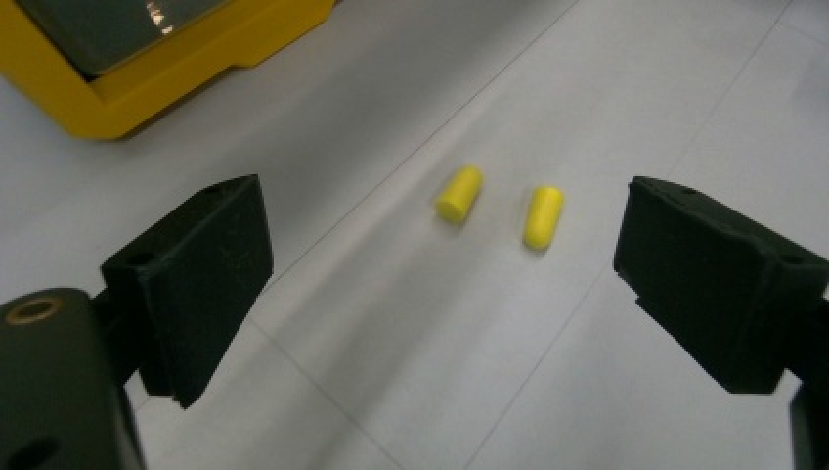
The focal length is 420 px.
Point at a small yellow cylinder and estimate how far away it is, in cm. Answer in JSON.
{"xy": [452, 204], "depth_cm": 16.3}
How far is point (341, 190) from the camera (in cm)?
17.5
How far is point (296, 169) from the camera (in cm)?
17.9
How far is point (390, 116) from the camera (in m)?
0.193
